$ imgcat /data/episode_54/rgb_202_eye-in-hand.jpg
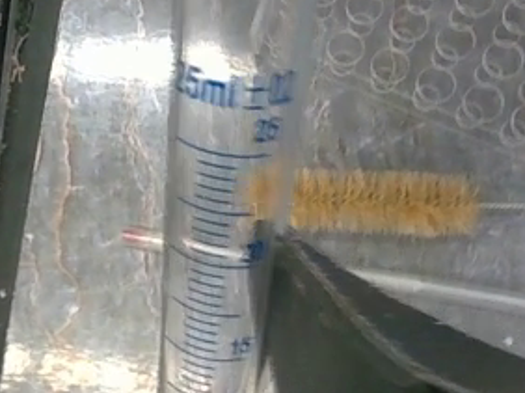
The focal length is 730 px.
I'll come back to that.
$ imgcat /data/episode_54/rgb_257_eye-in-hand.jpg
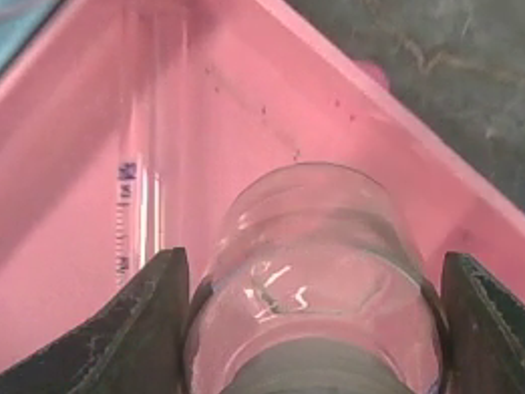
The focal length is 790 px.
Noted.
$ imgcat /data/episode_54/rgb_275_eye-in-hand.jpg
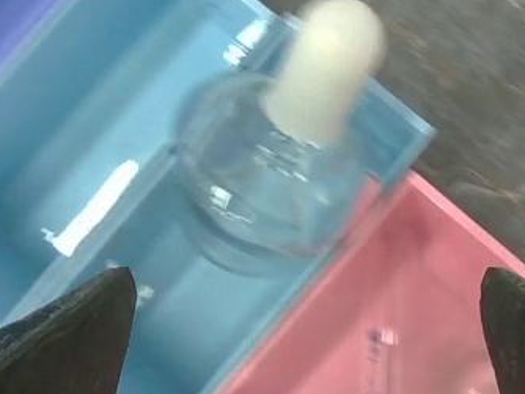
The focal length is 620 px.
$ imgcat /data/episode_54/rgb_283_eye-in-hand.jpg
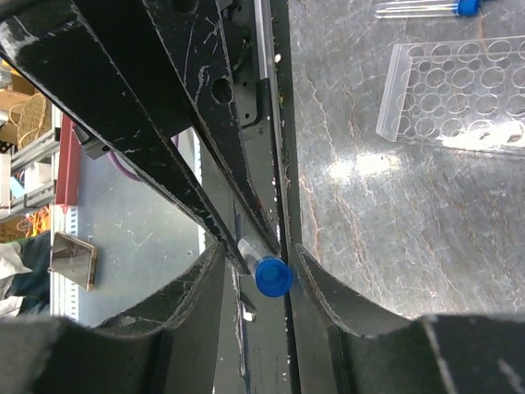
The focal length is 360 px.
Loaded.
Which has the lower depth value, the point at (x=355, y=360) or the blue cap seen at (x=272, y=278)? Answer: point at (x=355, y=360)
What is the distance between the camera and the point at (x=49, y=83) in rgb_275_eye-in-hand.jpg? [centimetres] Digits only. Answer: 28.9
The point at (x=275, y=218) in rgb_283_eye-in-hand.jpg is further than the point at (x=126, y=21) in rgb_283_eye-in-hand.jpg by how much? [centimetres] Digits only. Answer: 28.8
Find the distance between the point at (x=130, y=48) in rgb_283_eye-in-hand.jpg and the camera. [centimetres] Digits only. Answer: 11.9
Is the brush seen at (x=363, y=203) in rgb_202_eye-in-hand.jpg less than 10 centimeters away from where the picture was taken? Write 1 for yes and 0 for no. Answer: 0
